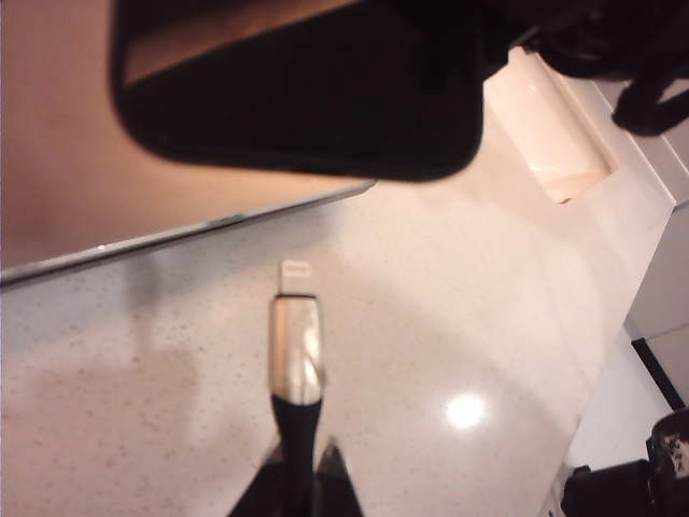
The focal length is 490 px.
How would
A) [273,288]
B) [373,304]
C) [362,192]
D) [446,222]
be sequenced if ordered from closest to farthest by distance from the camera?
1. [273,288]
2. [373,304]
3. [362,192]
4. [446,222]

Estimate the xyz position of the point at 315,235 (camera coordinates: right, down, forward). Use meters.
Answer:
(-0.020, -0.013, 0.253)

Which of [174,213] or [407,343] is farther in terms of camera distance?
[407,343]

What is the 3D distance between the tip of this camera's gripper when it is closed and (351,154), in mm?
60

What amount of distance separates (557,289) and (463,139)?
0.365 meters

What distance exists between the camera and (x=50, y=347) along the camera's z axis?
0.148m

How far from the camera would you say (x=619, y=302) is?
530 mm

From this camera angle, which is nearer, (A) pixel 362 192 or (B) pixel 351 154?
(B) pixel 351 154

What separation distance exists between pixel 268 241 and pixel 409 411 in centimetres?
10.7

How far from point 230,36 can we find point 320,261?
158 millimetres

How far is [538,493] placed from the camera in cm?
27.6

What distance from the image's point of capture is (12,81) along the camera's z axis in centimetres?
15.8

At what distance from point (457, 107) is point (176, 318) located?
4.97 inches

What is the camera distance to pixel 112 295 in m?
0.168

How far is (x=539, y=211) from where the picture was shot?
49.8 cm

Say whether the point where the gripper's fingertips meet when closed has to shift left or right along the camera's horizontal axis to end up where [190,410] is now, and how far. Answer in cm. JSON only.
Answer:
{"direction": "left", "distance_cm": 4.7}

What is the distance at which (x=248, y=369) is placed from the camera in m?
0.190

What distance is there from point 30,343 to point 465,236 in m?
0.287

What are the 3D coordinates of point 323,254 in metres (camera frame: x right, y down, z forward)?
(-0.015, -0.003, 0.250)

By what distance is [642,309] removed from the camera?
1.029 m

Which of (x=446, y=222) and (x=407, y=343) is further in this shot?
(x=446, y=222)

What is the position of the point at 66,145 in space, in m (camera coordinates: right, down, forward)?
(-0.094, -0.037, 0.160)

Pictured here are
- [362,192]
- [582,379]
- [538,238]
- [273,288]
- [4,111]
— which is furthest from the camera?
[538,238]

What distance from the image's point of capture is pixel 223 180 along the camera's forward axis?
0.652 ft

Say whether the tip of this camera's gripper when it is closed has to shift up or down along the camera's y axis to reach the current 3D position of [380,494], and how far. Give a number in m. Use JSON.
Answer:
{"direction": "down", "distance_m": 0.060}

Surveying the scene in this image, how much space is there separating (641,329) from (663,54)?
3.556ft

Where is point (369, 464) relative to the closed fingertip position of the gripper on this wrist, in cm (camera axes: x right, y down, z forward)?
(1.6, 4.9, 11.3)
